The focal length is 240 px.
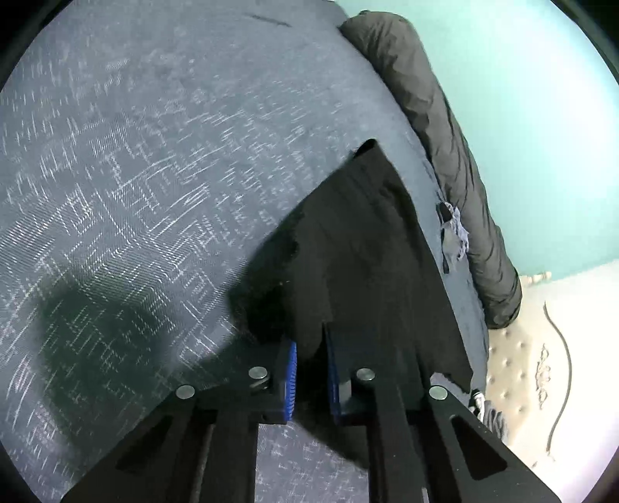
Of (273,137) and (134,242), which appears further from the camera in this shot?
(273,137)

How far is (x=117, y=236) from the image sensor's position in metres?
0.09

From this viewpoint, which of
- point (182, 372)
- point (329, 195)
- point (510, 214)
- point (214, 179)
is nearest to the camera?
point (182, 372)

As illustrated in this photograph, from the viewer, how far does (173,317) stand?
0.11m

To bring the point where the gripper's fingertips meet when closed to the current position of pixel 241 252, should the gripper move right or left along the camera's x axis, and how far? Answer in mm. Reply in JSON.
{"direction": "left", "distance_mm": 46}

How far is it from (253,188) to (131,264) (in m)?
0.11

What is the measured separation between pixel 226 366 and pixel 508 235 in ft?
5.18

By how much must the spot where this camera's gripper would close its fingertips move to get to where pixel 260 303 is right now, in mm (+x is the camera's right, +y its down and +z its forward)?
(-34, -8, 30)

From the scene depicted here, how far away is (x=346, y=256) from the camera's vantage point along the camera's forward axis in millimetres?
246

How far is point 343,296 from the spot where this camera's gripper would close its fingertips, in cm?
10.8

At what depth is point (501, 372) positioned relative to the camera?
900 mm

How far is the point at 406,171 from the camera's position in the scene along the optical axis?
0.51m

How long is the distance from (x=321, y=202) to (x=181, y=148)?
0.14 metres

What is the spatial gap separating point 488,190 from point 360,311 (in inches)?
47.90

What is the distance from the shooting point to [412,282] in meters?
0.36

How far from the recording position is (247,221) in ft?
0.54

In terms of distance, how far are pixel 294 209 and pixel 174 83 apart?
0.505ft

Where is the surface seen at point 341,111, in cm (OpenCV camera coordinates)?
(5.2, -25.2, 33.5)

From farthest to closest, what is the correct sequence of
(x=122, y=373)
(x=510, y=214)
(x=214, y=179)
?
(x=510, y=214) → (x=214, y=179) → (x=122, y=373)

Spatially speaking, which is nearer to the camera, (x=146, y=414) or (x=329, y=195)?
(x=146, y=414)

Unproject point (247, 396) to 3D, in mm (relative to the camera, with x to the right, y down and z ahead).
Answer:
(-20, 42, 66)

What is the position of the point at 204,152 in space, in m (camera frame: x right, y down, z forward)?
(-0.074, -0.078, 0.143)

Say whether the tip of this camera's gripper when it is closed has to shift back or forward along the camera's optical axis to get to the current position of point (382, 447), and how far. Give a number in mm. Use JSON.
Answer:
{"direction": "back", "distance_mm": 85}

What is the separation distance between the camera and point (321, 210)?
0.23 meters

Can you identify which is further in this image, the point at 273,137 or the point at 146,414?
the point at 273,137

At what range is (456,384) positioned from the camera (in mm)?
544

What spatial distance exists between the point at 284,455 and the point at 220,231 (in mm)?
177
